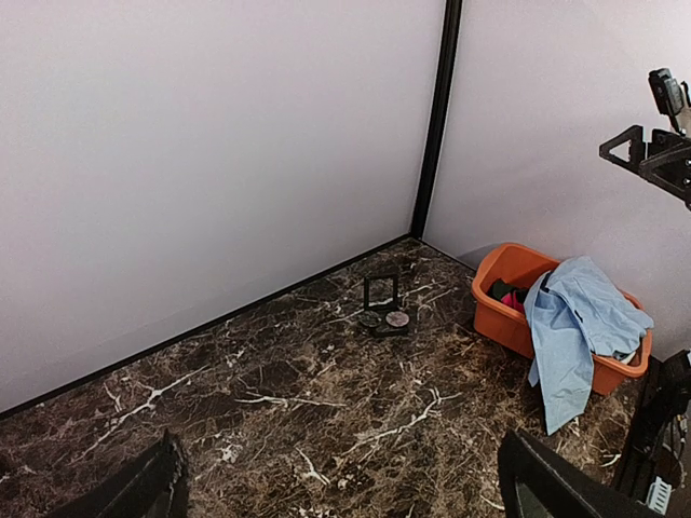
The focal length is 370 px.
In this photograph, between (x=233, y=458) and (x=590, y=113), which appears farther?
(x=590, y=113)

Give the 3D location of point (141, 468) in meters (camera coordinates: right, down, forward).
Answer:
(-0.046, 0.049, 0.069)

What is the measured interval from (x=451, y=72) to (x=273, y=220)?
0.587 metres

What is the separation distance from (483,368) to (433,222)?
0.527 m

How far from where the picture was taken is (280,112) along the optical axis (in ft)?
1.968

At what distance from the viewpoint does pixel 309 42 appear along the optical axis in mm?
566

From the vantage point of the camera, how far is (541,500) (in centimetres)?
6.6

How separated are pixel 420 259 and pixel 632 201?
53.2 centimetres

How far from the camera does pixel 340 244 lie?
86.7cm

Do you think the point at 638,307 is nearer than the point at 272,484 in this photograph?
No

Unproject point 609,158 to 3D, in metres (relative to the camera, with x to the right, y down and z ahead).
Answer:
(0.352, -0.132, 0.374)

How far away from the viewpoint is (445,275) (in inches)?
33.95

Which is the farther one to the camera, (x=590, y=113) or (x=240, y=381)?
(x=590, y=113)

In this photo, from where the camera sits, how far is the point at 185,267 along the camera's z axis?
60.4cm

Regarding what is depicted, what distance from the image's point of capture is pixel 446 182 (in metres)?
0.965

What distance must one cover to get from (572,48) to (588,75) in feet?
0.222

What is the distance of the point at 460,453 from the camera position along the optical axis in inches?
18.50
